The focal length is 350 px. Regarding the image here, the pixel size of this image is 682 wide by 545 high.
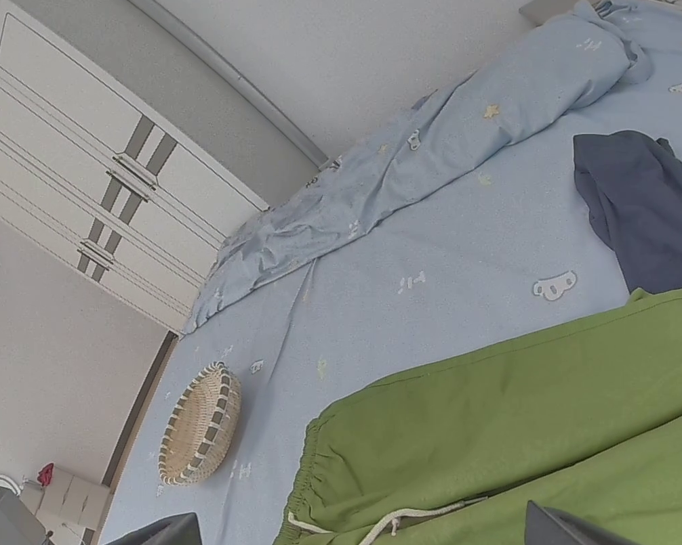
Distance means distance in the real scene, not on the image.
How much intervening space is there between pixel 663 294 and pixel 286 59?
1.717m

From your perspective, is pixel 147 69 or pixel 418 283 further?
pixel 147 69

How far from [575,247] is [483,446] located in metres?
0.258

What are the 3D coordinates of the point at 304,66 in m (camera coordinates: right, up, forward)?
(-0.168, 0.952, 1.548)

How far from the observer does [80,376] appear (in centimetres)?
260.9

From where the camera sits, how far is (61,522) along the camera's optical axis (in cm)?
189.2

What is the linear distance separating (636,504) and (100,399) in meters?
3.592

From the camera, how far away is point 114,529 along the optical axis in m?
0.787

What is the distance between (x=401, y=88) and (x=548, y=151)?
3.944ft

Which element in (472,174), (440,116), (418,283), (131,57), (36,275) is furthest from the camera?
(36,275)

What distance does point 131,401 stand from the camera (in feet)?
9.480

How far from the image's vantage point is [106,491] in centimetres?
233.1

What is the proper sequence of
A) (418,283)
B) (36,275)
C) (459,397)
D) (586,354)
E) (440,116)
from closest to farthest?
1. (586,354)
2. (459,397)
3. (418,283)
4. (440,116)
5. (36,275)

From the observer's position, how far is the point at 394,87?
153.7 cm

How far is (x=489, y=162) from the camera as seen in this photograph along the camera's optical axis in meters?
0.614

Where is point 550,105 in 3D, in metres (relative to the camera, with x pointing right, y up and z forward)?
(0.351, 0.301, 0.536)

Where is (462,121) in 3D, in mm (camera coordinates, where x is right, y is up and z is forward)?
(231, 300, 654)

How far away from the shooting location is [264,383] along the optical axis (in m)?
0.664

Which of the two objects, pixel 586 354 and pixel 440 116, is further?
pixel 440 116

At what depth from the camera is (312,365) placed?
588 millimetres

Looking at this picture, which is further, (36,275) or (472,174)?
(36,275)

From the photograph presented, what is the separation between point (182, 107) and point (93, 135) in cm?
43.0

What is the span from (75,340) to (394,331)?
3.320 metres
